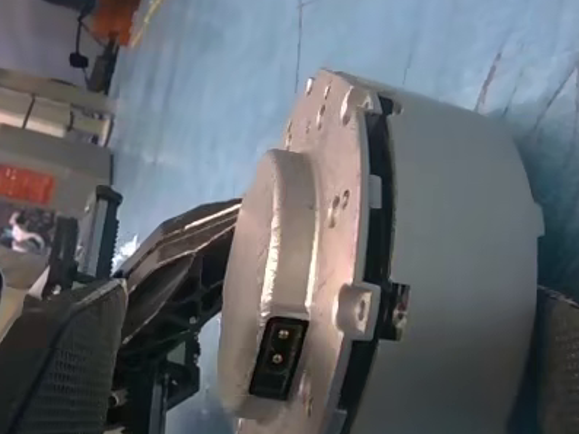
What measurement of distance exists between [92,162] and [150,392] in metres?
0.663

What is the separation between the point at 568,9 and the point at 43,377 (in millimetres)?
117

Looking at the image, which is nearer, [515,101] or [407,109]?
[407,109]

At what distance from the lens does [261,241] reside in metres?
0.105

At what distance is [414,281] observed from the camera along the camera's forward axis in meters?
0.086

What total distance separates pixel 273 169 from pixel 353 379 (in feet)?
0.138

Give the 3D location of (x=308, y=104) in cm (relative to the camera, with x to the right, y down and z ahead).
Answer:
(0.4, -2.4, 12.3)

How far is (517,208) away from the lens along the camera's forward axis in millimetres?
94

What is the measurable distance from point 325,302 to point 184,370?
0.380 ft

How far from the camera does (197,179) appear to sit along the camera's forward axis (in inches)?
13.78

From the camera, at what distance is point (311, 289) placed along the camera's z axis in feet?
0.312

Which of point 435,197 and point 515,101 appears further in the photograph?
point 515,101

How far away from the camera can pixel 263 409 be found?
10.6 cm

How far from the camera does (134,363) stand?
170 millimetres

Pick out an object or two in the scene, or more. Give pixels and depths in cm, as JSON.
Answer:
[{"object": "motor housing", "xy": [447, 319], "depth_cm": 8.7}, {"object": "lid", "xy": [293, 319], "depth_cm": 9.4}]

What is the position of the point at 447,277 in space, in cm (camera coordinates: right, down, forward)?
(2.3, 0.9, 8.7)

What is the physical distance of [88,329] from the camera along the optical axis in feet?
0.268

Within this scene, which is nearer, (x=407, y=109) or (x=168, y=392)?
(x=407, y=109)
